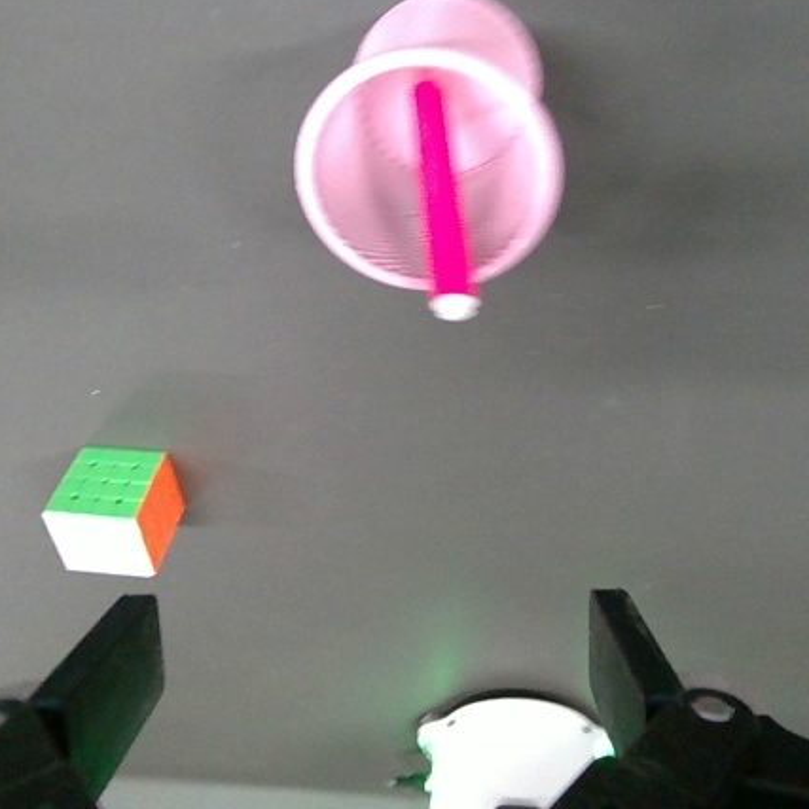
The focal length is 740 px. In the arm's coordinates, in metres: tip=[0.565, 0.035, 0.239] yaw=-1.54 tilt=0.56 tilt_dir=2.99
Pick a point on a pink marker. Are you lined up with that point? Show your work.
Pink marker: pixel (453, 298)
Where the gripper would land: (436, 297)
Offset right in the image ≈ 0.007 m
Offset up in the image ≈ 0.011 m
Image right, in the arm's axes = (cos(yaw), sin(yaw)) = (cos(-1.54), sin(-1.54)) = (0.031, -1.000)
Image up, in the arm's axes = (-sin(yaw), cos(yaw)) = (1.000, 0.031)
Move = offset right * image right + offset up * image up = 0.007 * (0.031, -1.000) + 0.011 * (1.000, 0.031) = (0.011, -0.007) m
New position = tip + move = (0.565, 0.035) + (0.011, -0.007) = (0.576, 0.028) m
Distance to move = sqrt(0.011^2 + (-0.007)^2) = 0.013 m
Lined up (within 0.02 m)? 0.013 < 0.02, so yes
